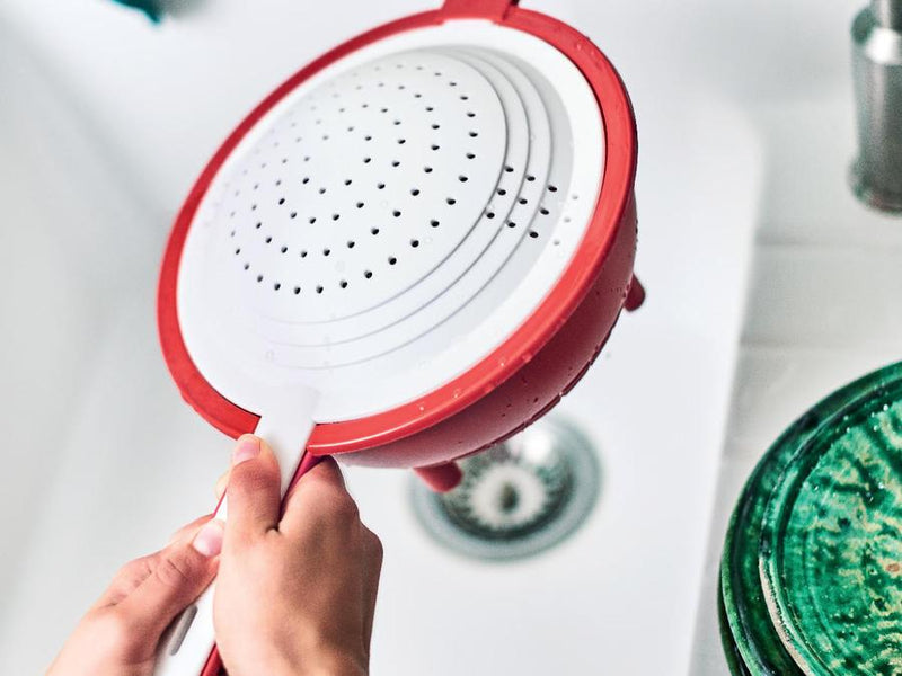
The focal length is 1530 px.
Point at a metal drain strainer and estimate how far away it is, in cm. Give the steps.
Pixel: (516, 496)
Opposite edges: (431, 534), (595, 457)
Size in the image = √((595 − 431)² + (534 − 457)²) = 181 px
True size ≈ 11.1 cm
Depth = focal length × true size / size in the image = 1530 × 11.1 / 181 = 93.8 cm
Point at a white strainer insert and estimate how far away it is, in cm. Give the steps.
Pixel: (391, 221)
Opposite edges: (202, 370), (577, 72)
Size in the image = √((577 − 202)² + (370 − 72)²) = 479 px
True size ≈ 20.3 cm
Depth = focal length × true size / size in the image = 1530 × 20.3 / 479 = 64.8 cm
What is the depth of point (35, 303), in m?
0.939
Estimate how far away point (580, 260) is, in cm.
61.6
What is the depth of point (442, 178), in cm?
63.7
